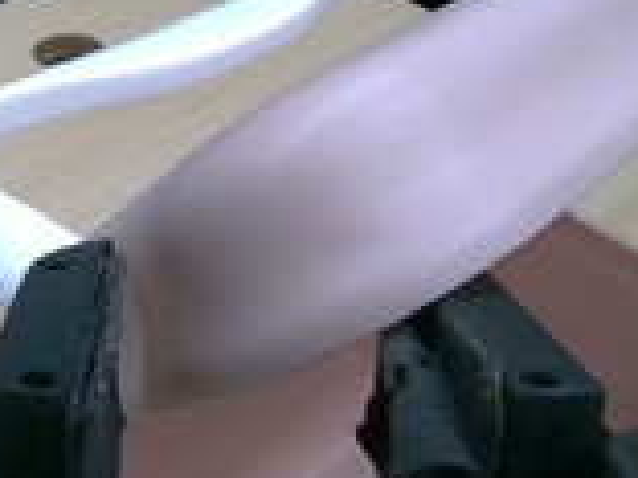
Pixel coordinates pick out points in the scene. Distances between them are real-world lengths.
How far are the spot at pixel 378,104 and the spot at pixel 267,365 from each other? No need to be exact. Around 3cm.
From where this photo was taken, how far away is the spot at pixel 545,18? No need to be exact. Around 11cm.
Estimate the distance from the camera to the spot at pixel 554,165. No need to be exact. Around 10cm.
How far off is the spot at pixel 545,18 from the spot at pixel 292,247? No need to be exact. Around 4cm.
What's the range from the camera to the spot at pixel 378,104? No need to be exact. Around 9cm.
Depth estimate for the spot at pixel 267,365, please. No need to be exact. Around 9cm.
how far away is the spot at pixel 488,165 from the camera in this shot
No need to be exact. Around 10cm.
